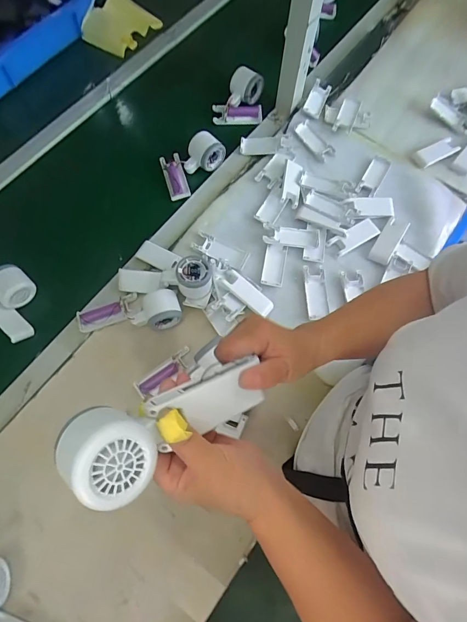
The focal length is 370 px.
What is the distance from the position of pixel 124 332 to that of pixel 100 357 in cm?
5.9

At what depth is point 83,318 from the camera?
60.6 centimetres

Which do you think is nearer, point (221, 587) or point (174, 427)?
point (174, 427)

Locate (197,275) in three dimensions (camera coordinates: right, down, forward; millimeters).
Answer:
(-59, -59, 597)

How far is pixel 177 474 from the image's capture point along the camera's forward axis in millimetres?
282

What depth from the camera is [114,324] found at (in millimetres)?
618

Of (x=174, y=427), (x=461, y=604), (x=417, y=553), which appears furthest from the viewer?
(x=174, y=427)

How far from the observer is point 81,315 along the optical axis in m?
0.611

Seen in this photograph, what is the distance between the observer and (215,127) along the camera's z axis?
797mm

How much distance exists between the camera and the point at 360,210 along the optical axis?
27.17 inches

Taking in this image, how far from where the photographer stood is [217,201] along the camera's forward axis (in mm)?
702

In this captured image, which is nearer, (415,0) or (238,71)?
(238,71)

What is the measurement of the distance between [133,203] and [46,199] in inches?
9.44

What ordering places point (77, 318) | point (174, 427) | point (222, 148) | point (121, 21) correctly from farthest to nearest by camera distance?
point (121, 21) → point (222, 148) → point (77, 318) → point (174, 427)

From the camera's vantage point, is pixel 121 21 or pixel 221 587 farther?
pixel 121 21

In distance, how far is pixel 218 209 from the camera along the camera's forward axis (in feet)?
2.267

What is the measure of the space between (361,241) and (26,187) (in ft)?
2.395

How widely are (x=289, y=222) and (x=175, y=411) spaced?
503 mm

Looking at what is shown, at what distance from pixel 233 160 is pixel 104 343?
435 millimetres

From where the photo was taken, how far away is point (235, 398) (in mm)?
304

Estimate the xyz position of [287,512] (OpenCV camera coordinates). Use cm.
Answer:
(4.3, 16.0, 28.9)

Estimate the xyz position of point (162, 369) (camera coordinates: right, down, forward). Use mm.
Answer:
(-115, 95, 594)

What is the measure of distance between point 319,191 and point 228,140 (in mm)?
263
